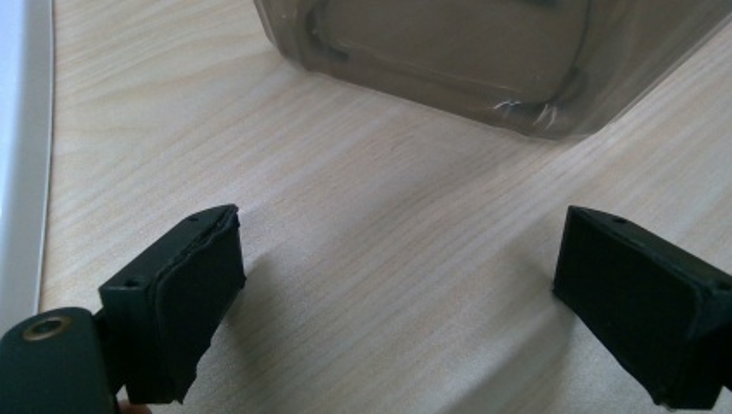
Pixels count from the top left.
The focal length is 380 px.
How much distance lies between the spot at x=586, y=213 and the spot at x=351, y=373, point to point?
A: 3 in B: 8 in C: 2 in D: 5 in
A
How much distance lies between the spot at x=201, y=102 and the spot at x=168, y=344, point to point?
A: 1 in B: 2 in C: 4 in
C
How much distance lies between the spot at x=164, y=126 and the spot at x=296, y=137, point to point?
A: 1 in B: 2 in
B
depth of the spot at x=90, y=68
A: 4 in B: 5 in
B
